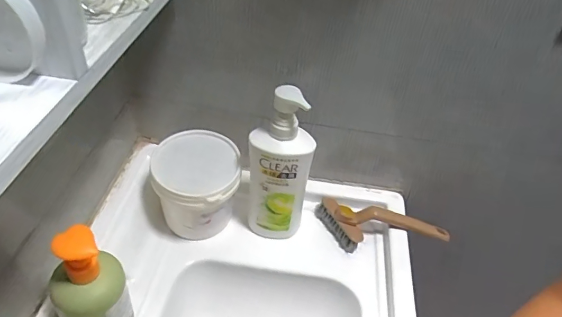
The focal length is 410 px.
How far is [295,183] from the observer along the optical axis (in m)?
0.563

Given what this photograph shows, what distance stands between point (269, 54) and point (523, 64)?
33.5 cm

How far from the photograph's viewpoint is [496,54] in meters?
0.545

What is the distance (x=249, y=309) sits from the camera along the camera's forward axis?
62.5cm

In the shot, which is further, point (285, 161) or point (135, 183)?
point (135, 183)

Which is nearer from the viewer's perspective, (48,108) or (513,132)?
(48,108)

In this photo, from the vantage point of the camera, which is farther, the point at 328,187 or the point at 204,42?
the point at 328,187

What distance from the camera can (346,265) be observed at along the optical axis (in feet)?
2.067

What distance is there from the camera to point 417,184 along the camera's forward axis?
0.694 m

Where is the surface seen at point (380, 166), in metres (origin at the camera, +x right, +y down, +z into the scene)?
(0.164, 0.013, 0.682)

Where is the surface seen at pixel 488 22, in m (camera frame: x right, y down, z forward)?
(0.268, -0.176, 0.537)

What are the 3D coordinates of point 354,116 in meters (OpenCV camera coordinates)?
(0.111, -0.063, 0.627)

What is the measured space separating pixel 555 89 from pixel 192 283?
0.571m

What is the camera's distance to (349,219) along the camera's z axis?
635 mm

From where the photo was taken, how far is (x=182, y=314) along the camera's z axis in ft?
2.034

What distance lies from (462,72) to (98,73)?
464mm

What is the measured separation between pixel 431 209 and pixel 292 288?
0.289 meters

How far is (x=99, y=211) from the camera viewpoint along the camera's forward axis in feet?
1.951

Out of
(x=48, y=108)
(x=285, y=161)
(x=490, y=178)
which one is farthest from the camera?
(x=490, y=178)

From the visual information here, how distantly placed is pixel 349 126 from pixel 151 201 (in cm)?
32.6

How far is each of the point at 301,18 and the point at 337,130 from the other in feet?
0.580

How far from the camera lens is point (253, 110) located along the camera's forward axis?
2.092 ft

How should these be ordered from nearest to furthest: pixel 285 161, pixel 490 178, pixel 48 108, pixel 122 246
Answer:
pixel 48 108 → pixel 285 161 → pixel 122 246 → pixel 490 178
